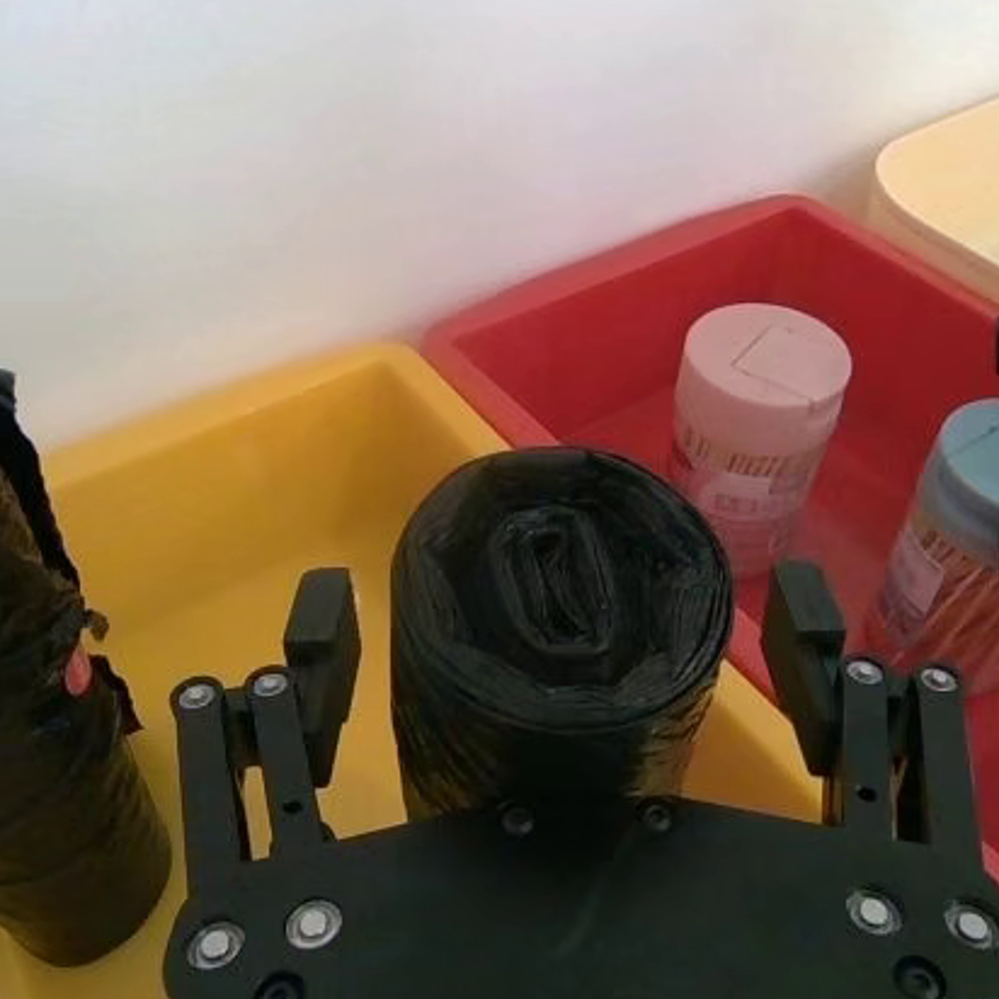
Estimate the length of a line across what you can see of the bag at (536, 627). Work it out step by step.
Actual span ≈ 5.1 cm
Edges: (390, 640), (731, 611)
Apparent span = sqrt((731 - 390)^2 + (640 - 611)^2) = 342 px
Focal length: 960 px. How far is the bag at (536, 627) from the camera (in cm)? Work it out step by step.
Depth = focal length * actual span / apparent span = 960 * 5.1 / 342 = 14.3 cm
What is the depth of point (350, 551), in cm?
32.8
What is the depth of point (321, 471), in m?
0.310
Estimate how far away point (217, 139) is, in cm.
23.7
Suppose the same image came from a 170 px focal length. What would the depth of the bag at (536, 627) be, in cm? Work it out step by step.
Depth = focal length * actual span / apparent span = 170 * 5.1 / 342 = 2.5 cm
